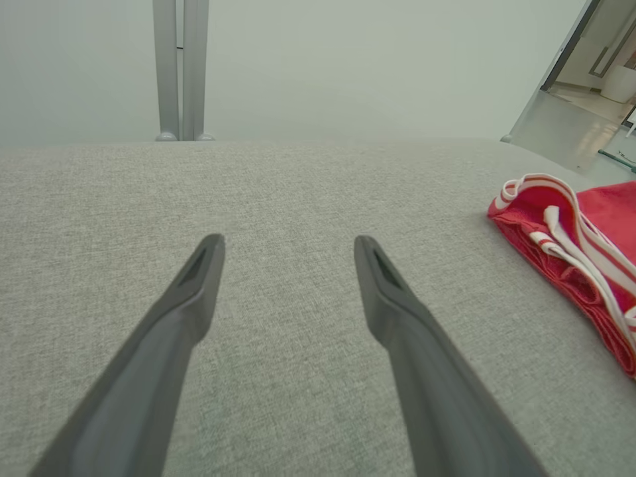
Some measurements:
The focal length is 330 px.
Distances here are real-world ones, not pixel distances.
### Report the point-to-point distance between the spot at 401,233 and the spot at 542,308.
0.097m

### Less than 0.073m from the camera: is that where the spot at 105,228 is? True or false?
false

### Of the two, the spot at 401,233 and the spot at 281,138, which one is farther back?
the spot at 281,138

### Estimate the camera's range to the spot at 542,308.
0.219m

